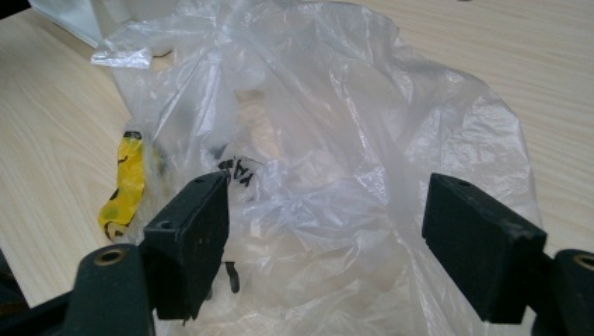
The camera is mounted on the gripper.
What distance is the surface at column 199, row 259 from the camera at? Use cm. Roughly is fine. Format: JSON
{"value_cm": 8}
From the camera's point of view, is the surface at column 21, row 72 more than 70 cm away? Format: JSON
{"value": false}
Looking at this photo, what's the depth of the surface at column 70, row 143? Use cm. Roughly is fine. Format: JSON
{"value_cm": 28}
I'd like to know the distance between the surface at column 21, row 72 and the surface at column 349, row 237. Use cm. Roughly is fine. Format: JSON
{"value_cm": 44}
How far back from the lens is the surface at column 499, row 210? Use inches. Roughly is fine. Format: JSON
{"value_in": 3}
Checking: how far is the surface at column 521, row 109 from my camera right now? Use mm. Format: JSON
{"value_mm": 243}
